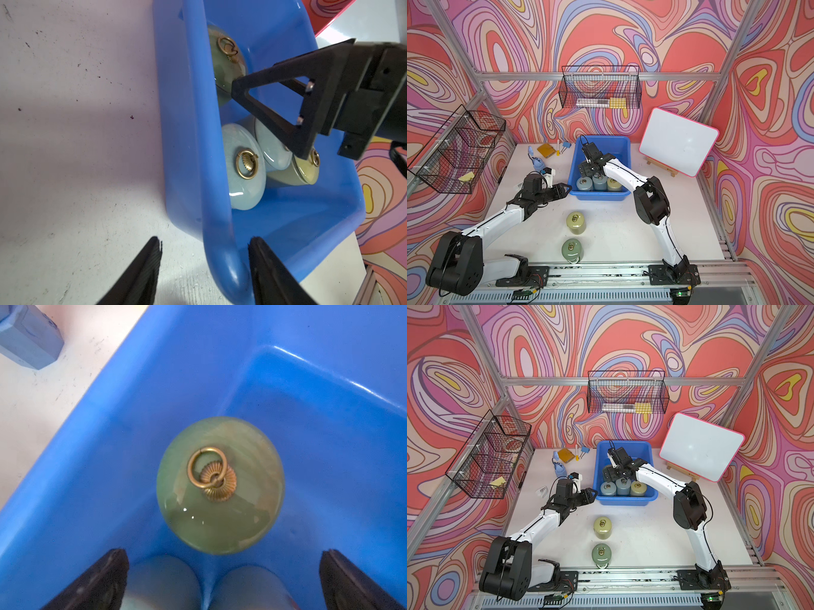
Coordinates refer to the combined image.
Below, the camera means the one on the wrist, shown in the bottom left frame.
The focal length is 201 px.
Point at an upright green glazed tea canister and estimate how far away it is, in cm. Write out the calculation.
Position in the image: (222, 526)
Endpoints: (173, 532), (268, 438)
Apparent size = sqrt((268 - 173)^2 + (532 - 438)^2) = 134 px
Real size: about 8.0 cm
Distance from the camera = focal length * real size / apparent size = 201 * 8.0 / 134 = 12.0 cm
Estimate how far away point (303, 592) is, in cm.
18.9
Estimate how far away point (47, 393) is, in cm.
23.9
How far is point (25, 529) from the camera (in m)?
0.098
